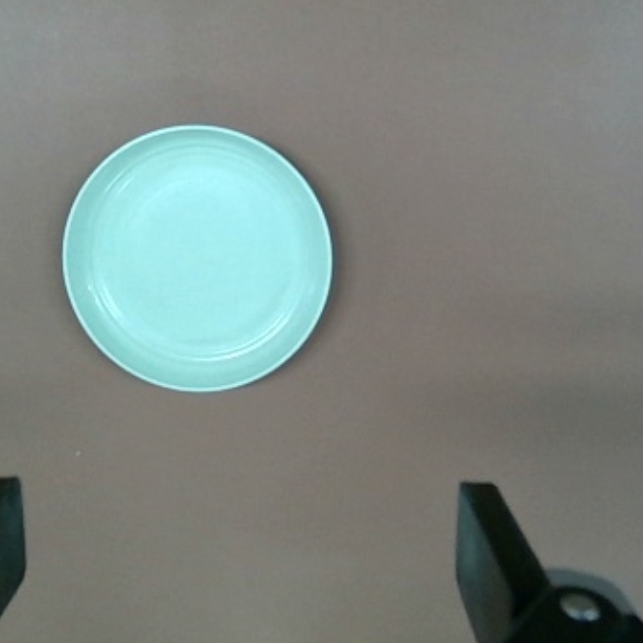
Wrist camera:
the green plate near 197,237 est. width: 19.9 cm
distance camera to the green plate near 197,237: 56.4 cm
